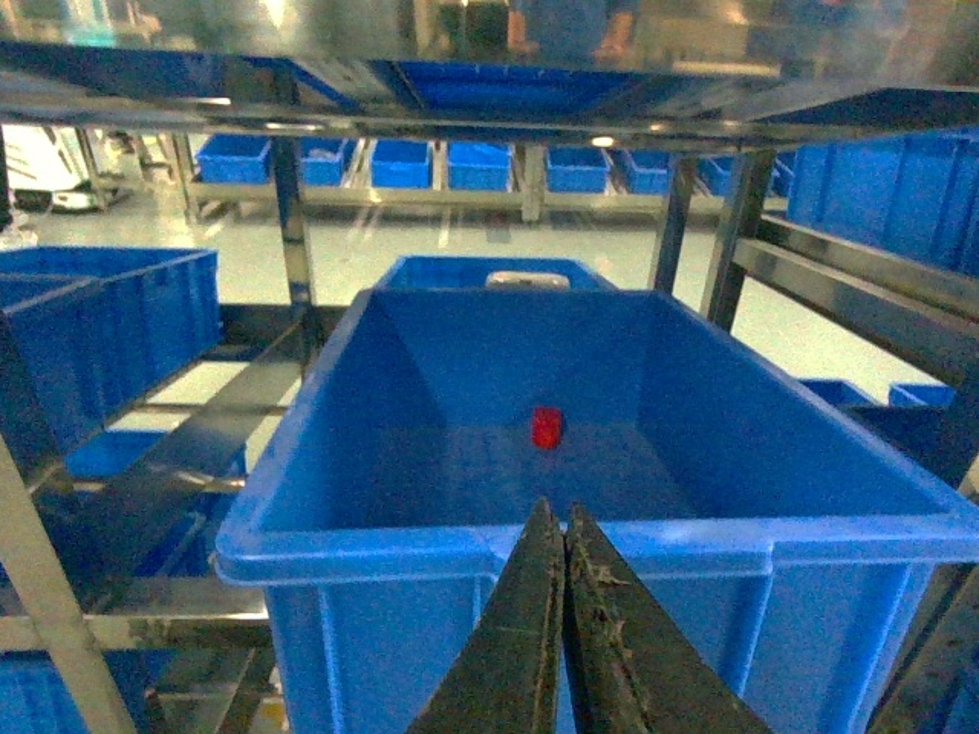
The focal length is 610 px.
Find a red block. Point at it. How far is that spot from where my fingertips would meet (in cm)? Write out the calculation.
Where the fingertips would meet: at (553, 519), depth: about 10.1 cm
Red block: at (546, 428), depth: about 70.3 cm
Ahead = object depth - fingertip depth = 70.3 - 10.1 = 60.2 cm
Right of the fingertips: about 4.6 cm
Down from the fingertips: about 3.2 cm
Distance = sqrt(ahead^2 + right^2 + down^2) = sqrt(60.2^2 + 4.6^2 + 3.2^2) = 60.5 cm
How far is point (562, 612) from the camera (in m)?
0.09
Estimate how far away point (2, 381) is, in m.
0.38
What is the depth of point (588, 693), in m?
0.08
